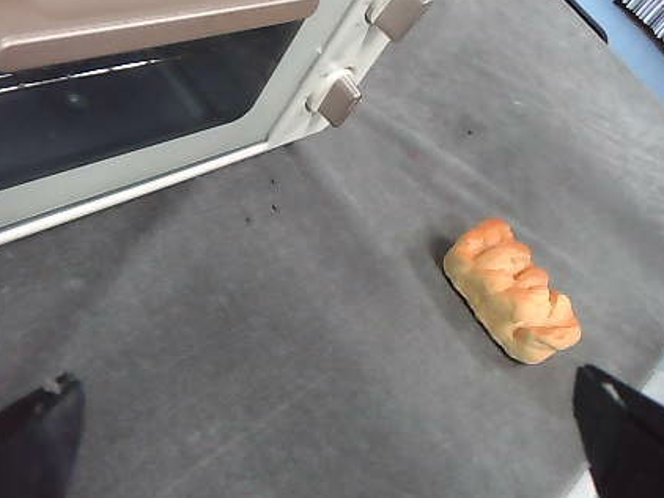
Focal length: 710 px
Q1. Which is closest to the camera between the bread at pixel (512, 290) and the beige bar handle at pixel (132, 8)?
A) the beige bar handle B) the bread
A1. A

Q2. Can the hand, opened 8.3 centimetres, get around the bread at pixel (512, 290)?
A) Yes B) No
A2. A

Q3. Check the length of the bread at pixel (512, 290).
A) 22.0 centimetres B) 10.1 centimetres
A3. B

